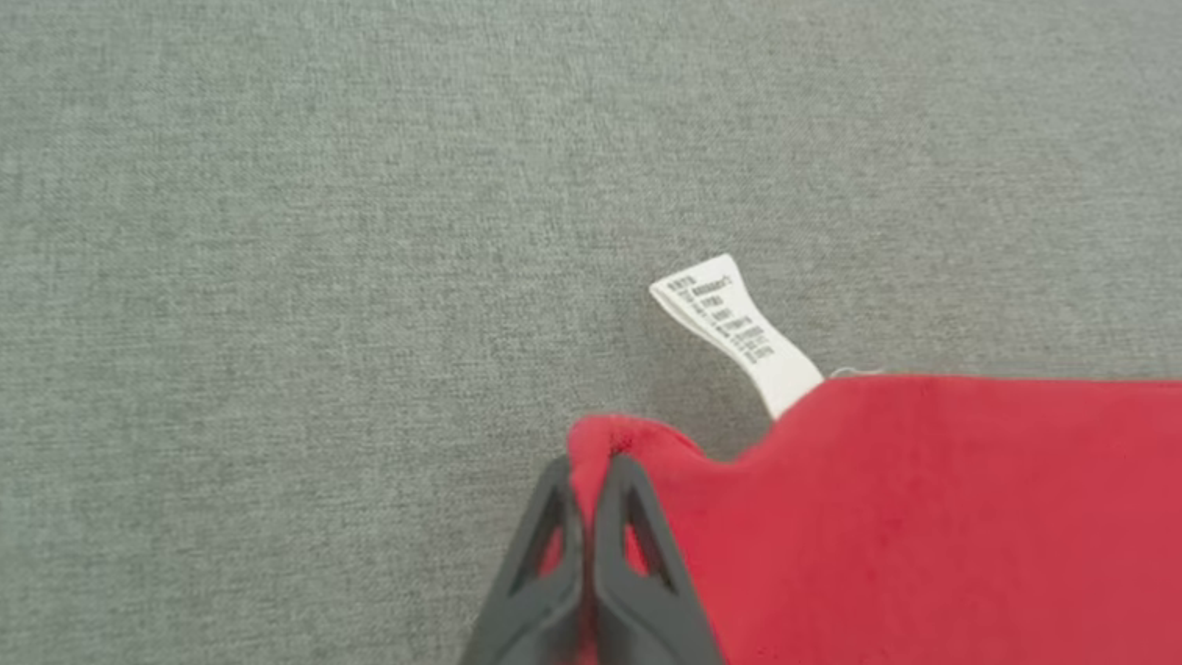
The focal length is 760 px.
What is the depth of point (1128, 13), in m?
0.241
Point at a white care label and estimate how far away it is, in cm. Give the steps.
Pixel: (735, 334)
Edges: (686, 270), (794, 402)
Size in the image = √((794 − 686)² + (402 − 270)²) = 171 px
Actual size ≈ 3.6 cm
Distance = focal length × actual size / size in the image = 760 × 3.6 / 171 = 16.0 cm
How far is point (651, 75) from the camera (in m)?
0.186
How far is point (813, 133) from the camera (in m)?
0.190
